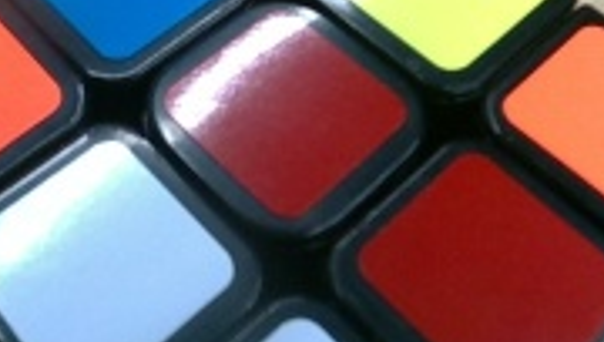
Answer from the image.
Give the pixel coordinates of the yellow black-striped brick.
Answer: not in frame
